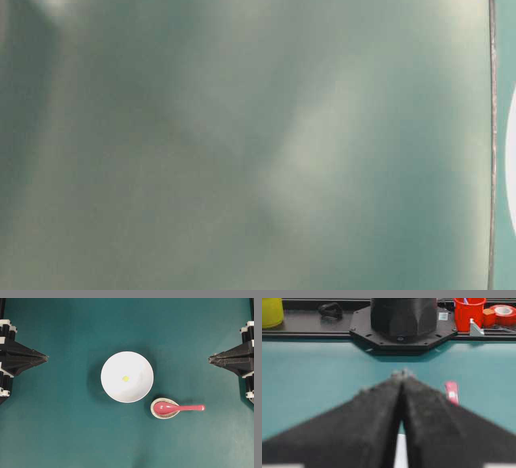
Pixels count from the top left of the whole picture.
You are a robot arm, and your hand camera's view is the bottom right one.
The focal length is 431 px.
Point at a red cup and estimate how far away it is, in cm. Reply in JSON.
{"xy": [470, 311], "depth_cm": 82.7}
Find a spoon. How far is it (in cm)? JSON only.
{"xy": [452, 392], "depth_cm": 64.9}
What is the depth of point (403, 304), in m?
0.728
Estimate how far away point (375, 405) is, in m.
0.088
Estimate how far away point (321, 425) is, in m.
0.075
